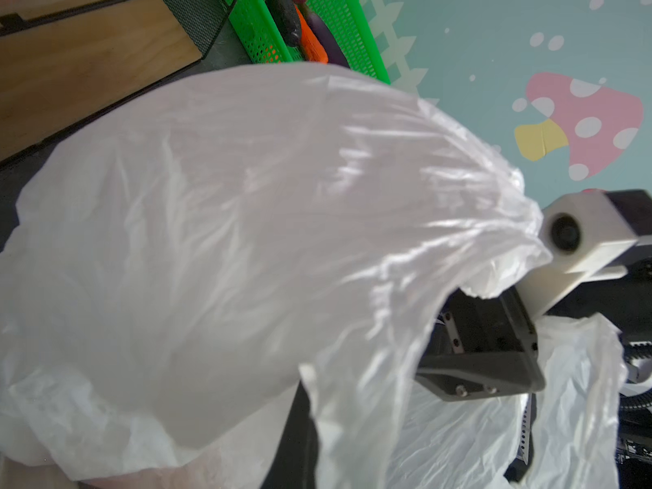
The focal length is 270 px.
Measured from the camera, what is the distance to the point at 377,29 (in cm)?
56.3

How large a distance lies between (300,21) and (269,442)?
0.57 m

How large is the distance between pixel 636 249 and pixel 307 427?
0.17 metres

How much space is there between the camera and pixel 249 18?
371 mm

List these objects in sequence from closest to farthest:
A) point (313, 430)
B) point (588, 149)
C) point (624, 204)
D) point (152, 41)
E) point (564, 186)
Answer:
1. point (313, 430)
2. point (624, 204)
3. point (152, 41)
4. point (588, 149)
5. point (564, 186)

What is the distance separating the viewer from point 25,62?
0.24m

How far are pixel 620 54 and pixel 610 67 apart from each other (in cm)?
1.6

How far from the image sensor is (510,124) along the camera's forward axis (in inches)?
20.79

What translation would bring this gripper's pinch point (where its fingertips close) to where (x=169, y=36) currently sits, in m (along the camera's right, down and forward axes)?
(-0.199, -0.299, 0.244)

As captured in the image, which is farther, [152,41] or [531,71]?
[531,71]

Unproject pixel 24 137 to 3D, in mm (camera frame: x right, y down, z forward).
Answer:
(-279, -92, 241)

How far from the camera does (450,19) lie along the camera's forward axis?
19.35 inches

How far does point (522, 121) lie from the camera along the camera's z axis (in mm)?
516

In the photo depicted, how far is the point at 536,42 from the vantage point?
1.473 feet

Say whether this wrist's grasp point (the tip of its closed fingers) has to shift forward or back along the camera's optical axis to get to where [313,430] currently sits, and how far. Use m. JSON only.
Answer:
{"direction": "back", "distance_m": 0.018}

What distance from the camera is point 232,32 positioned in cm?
42.0

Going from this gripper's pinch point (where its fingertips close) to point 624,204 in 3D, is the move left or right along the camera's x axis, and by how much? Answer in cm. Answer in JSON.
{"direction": "right", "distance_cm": 15.3}

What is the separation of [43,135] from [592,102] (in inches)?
29.36

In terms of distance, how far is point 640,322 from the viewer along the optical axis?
17.8 cm

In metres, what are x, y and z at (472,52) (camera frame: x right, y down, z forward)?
(0.269, -0.330, 0.500)

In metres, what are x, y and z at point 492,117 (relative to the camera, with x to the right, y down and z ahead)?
(0.325, -0.233, 0.537)

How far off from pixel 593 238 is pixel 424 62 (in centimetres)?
54.0

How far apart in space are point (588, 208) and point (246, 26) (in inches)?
17.62

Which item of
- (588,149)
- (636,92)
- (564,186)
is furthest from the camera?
(564,186)

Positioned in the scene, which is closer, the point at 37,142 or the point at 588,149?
the point at 37,142

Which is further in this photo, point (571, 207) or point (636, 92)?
point (636, 92)

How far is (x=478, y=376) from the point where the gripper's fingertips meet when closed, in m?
0.11
